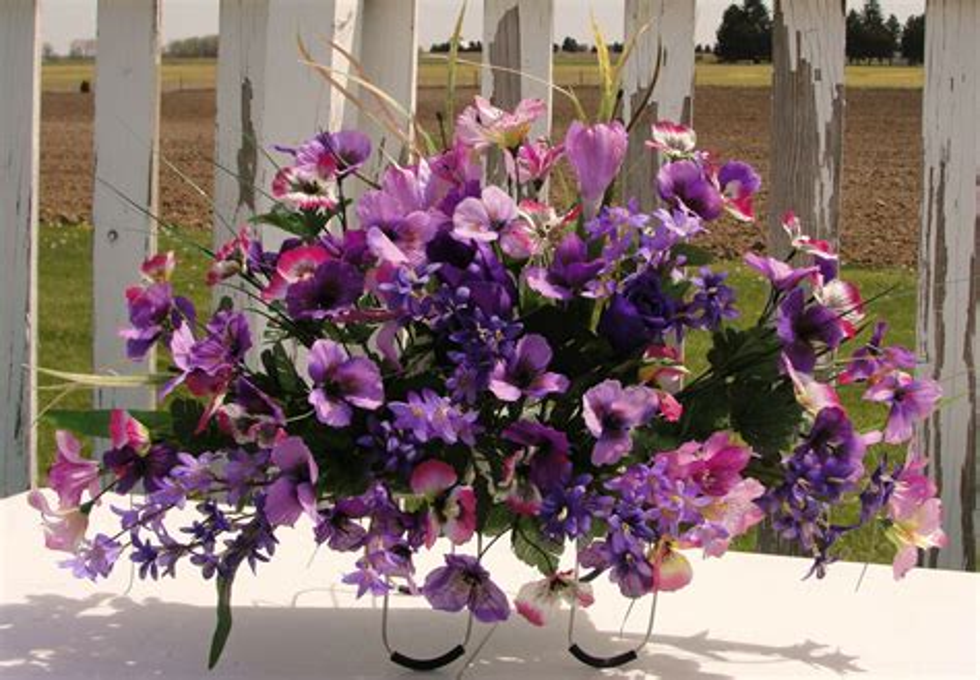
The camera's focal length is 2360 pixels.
<question>What distance separates the lavender flower near (342, 385) from the green leaf near (100, 420), in cm? Just the number.</question>
<answer>26</answer>
<question>What's the camera depth reading for the green leaf near (100, 420), in cm? Just the number.</question>
<answer>180</answer>
<question>For this image, determine the depth of the purple pansy near (292, 484). I need it in cm. Just the number.</question>
<answer>165</answer>
